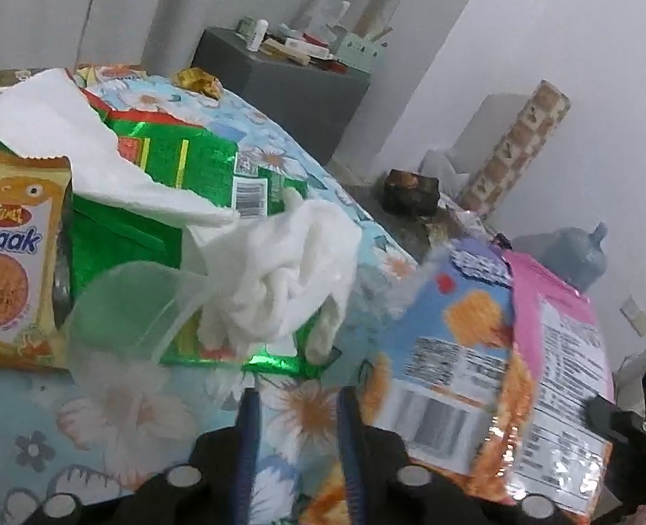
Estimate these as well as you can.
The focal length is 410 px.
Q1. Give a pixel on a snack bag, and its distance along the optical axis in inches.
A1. 485,382, 6.5 inches

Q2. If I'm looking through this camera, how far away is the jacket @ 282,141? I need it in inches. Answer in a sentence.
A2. The camera can't see the jacket from here.

